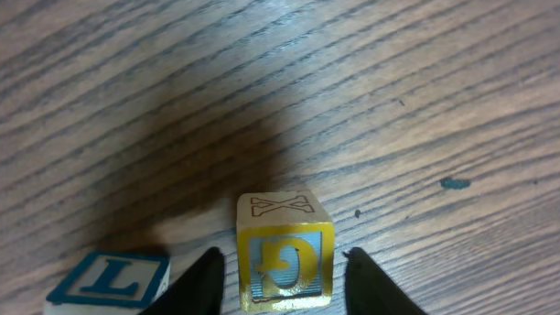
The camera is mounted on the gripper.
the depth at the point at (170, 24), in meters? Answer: 0.101 m.
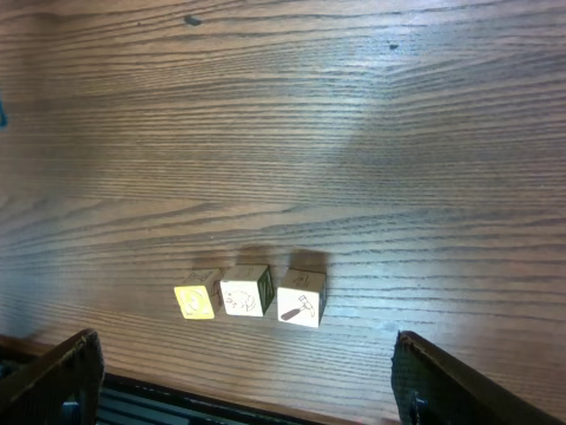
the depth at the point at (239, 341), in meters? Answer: 0.342 m.
